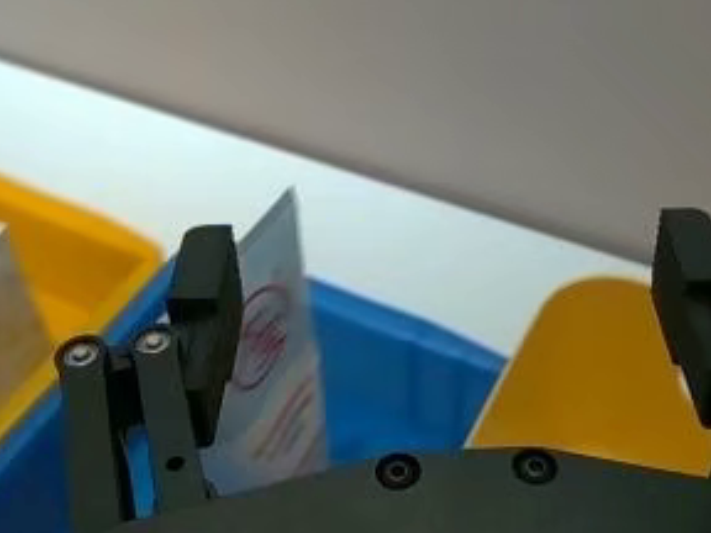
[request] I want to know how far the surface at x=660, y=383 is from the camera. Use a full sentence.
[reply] The distance between the camera and the surface at x=660, y=383 comes out to 41.7 centimetres.
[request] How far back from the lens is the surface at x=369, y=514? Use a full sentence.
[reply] The surface at x=369, y=514 lies at roughly 12.1 centimetres from the camera.
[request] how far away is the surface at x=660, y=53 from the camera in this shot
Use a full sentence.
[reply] Looking through the camera, the surface at x=660, y=53 is about 45.0 centimetres away.
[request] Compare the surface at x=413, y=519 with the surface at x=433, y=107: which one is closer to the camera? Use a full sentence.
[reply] Of the surface at x=413, y=519 and the surface at x=433, y=107, the one in front from the camera's view is the surface at x=413, y=519.
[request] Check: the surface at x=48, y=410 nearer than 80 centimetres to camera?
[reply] Yes
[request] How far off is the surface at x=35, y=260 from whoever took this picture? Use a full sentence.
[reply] Looking through the camera, the surface at x=35, y=260 is about 53.2 centimetres away.
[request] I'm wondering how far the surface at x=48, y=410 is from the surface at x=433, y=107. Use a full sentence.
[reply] The distance from the surface at x=433, y=107 to the surface at x=48, y=410 is 26.4 centimetres.
